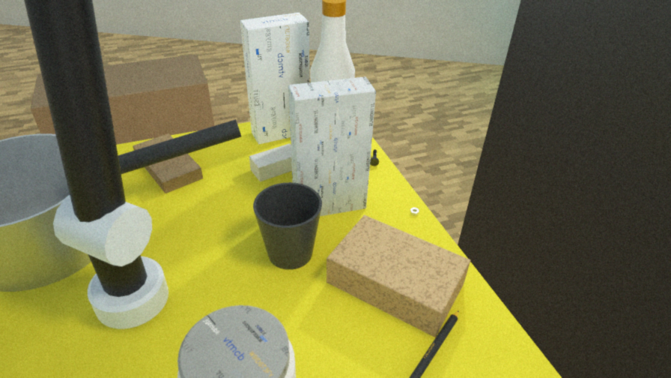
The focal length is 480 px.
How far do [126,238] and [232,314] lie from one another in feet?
0.500

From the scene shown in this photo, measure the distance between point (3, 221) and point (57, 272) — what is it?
5.55 inches

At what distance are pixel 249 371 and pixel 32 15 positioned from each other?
0.930 feet

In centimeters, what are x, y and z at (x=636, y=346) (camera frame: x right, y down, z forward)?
(49.1, 25.6, 78.9)

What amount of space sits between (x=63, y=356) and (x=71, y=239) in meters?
0.126

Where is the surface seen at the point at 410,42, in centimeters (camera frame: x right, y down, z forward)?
(43.0, -84.4, 278.7)

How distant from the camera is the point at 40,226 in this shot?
0.490 metres

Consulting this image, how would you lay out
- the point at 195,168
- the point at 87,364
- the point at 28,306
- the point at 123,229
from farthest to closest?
the point at 195,168
the point at 28,306
the point at 87,364
the point at 123,229

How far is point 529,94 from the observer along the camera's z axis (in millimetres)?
900

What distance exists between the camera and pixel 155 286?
1.615 feet

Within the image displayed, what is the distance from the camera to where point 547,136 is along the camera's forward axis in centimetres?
87.9

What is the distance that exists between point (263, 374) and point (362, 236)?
0.831 ft

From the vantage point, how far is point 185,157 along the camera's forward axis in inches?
27.14

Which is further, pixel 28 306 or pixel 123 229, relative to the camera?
pixel 28 306

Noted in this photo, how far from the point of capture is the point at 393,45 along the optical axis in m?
2.812

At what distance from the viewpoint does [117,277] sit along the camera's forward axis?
0.464 meters

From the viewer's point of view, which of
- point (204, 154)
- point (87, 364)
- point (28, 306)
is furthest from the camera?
point (204, 154)

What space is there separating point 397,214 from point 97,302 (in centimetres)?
36.2

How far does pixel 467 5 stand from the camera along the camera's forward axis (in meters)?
2.614

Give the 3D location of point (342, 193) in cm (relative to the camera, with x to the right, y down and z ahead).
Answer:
(0.9, 0.5, 61.5)

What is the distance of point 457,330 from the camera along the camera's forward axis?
0.500m

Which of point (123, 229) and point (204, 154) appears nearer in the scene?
point (123, 229)
